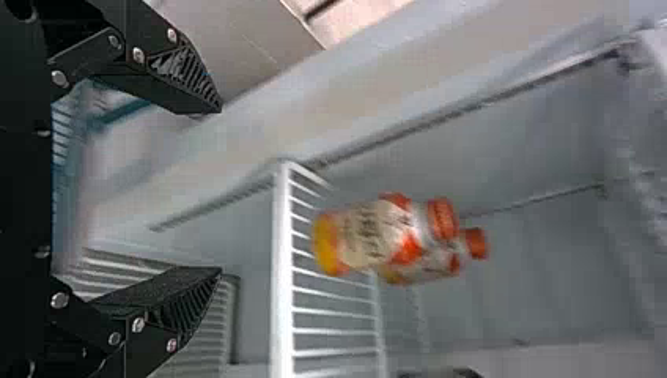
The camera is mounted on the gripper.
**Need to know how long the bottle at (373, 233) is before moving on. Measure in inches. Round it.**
Somewhere around 5 inches.

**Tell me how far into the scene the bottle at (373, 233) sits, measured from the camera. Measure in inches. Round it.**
12 inches.

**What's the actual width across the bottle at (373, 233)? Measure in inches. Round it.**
Around 2 inches across.

